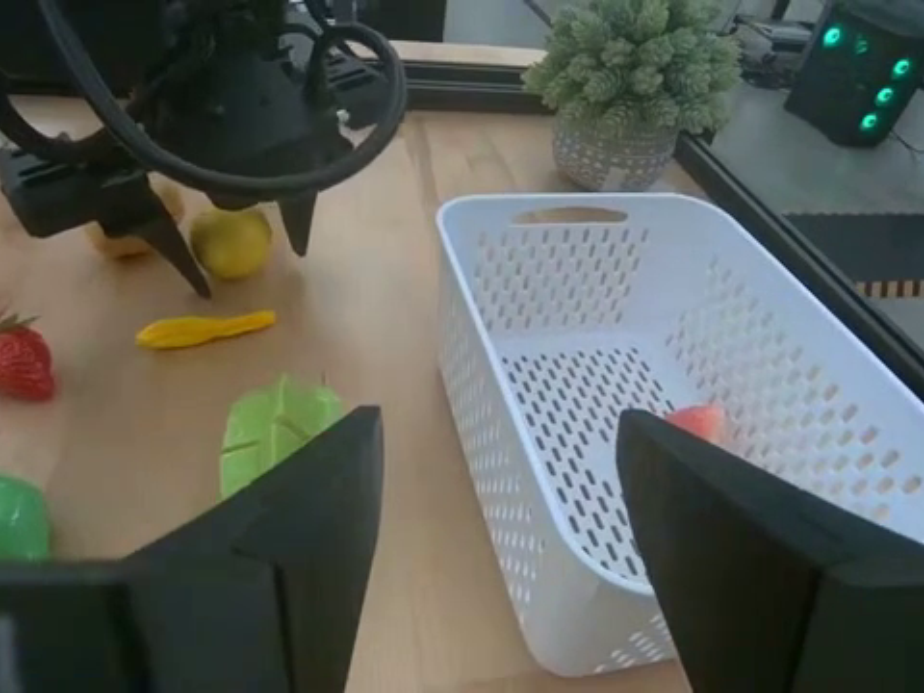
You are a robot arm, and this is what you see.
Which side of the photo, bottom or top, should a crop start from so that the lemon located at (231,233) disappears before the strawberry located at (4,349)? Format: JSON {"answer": "top"}
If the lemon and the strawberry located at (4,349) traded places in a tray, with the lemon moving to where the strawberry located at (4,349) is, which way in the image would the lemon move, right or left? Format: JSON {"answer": "left"}
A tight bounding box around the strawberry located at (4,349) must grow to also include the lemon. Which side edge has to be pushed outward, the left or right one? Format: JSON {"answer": "right"}
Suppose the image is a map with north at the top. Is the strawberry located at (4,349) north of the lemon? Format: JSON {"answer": "no"}
